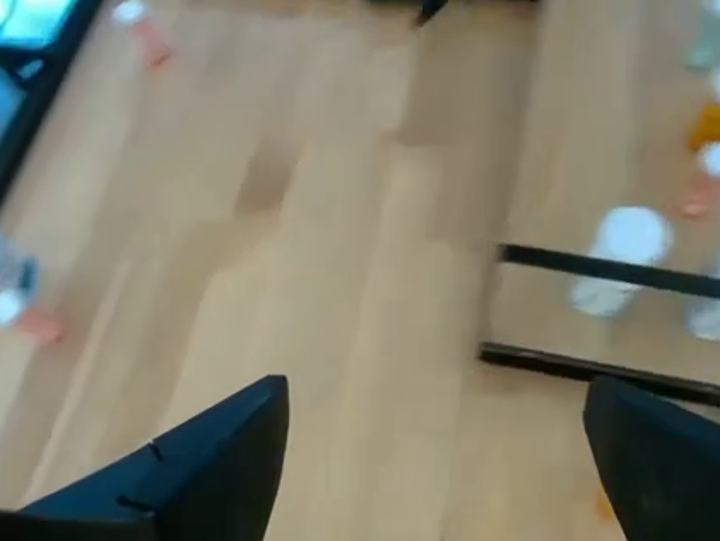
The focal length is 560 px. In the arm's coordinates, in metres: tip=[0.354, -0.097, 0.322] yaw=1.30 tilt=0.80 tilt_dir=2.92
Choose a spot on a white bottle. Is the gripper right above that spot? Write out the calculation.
White bottle: pixel (631, 240)
Going straight down, the gripper lands at: (421, 534)
Error right in the image ≈ 0.132 m
Error up in the image ≈ 0.157 m
Image right, in the arm's axes = (cos(yaw), sin(yaw)) = (cos(1.30), sin(1.30)) = (0.267, 0.964)
Image up, in the arm's axes = (-sin(yaw), cos(yaw)) = (-0.964, 0.267)
Move = error right · image right + error up · image up = 0.132 · (0.267, 0.964) + 0.157 · (-0.964, 0.267) = (-0.116, 0.169) m
Target = tip + move = (0.354, -0.097) + (-0.116, 0.169) = (0.238, 0.072) m
Distance to move = √((-0.116)² + 0.169²) = 0.205 m
Lined up (within 0.02 m)? 0.205 ≥ 0.02, so no
